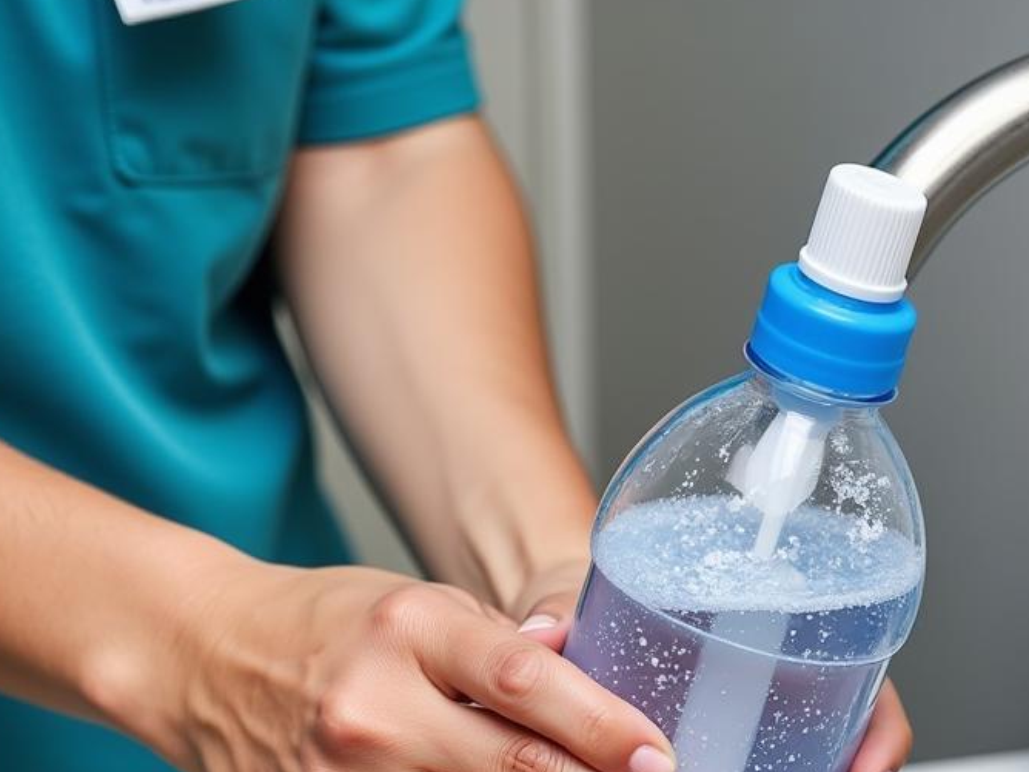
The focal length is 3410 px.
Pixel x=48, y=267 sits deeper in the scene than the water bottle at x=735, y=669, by 28 cm.
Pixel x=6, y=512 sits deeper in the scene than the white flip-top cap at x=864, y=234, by 17 cm.
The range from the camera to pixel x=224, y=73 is 131 cm.
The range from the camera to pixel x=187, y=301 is 131 cm.
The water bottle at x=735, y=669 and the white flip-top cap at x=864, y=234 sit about 13 cm from each other.
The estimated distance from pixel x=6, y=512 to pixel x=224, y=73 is 27 cm.
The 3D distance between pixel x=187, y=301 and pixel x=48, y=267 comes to 7 cm.
